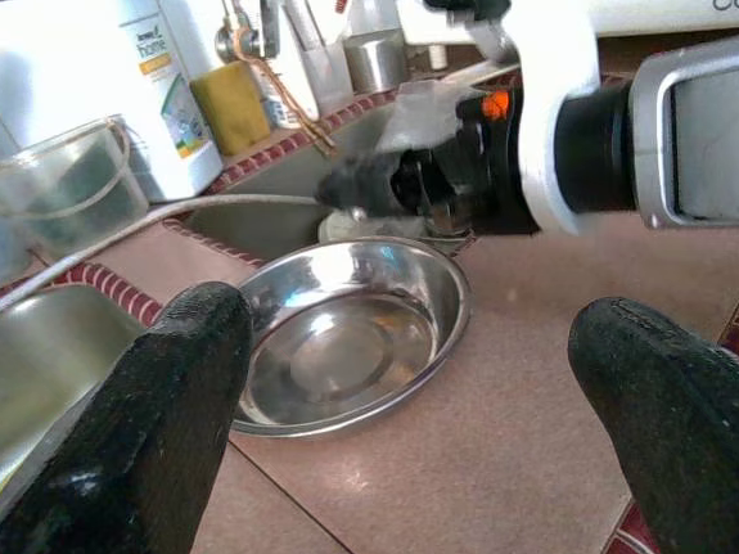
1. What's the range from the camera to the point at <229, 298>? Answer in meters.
0.097 meters
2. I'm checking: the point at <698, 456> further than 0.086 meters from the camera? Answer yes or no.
no
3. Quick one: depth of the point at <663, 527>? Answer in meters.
0.074 meters
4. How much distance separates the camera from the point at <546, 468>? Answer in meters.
0.194 meters
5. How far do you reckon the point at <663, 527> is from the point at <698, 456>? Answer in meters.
0.015 meters
